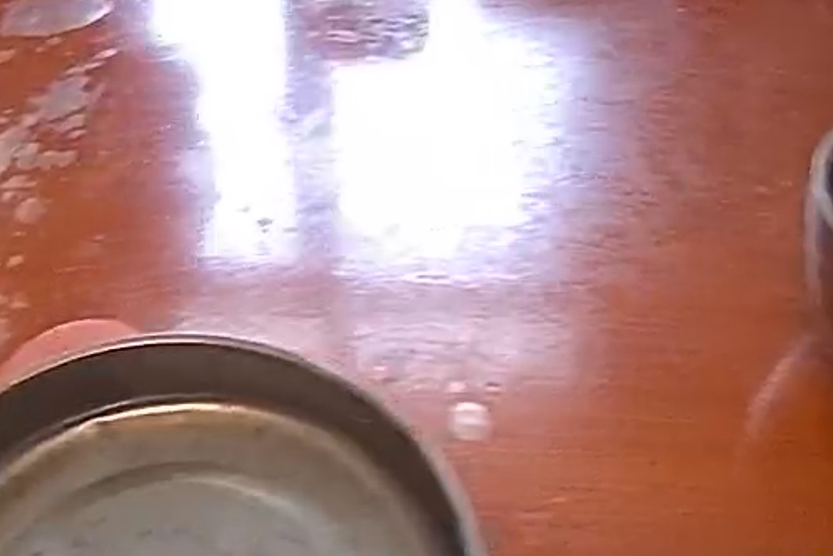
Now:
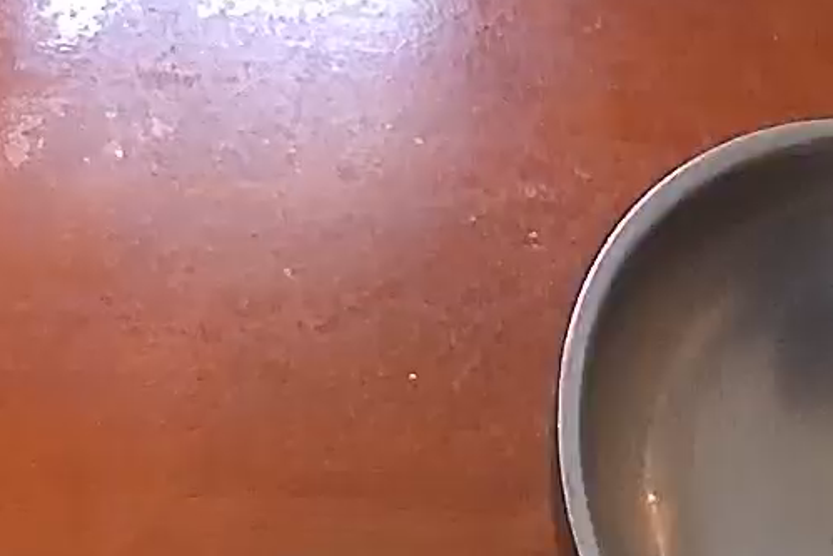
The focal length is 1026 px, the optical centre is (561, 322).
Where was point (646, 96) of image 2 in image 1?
[814, 151]
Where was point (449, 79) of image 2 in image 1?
[701, 140]
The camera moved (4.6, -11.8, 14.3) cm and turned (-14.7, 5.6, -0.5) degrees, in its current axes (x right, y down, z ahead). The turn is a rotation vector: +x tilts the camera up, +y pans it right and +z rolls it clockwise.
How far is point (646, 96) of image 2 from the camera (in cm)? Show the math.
Match in image 1: (814, 151)
Lens distortion: small
Without the rotation = (814, 151) rotated by (14.7, -5.6, 0.5) degrees = (728, -130)
Disparity in y = -130 - 96 = -226 px
Pixels from centre = -130 - 322 = -452 px
Depth = (focal length * move down - pixels from centre * move ahead) / disparity = (1026 * (-11.8) - (-452) * 14.3) / (-226) = (-12106.8 - (-6463.6)) / (-226) = -5643.2 / (-226) = 25.0 cm
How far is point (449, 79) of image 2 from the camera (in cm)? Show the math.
Match in image 1: (701, 140)
Lens distortion: small
Without the rotation = (701, 140) rotated by (14.7, -5.6, 0.5) degrees = (610, -147)
Disparity in y = -147 - 79 = -226 px
Pixels from centre = -147 - 322 = -469 px
Depth = (focal length * move down - pixels from centre * move ahead) / disparity = (1026 * (-11.8) - (-469) * 14.3) / (-226) = (-12106.8 - (-6706.7)) / (-226) = -5400.1 / (-226) = 23.9 cm
